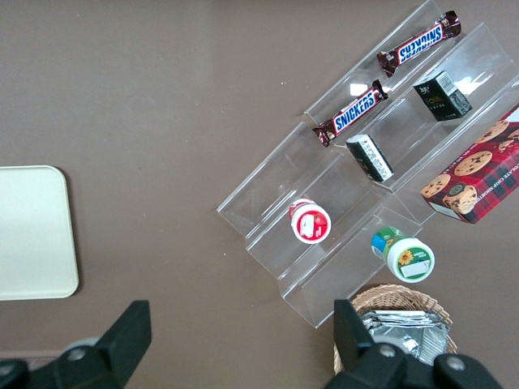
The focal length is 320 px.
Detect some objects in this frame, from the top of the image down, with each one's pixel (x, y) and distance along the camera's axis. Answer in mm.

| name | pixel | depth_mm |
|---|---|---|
| small black box | [439, 92] | 434 |
| chocolate candy bar | [329, 130] | 505 |
| chocolate candy bar | [365, 151] | 422 |
| white red-labeled jar | [310, 224] | 414 |
| white green-labeled jar | [409, 259] | 366 |
| clear acrylic display rack | [310, 278] | 535 |
| wicker basket | [384, 297] | 622 |

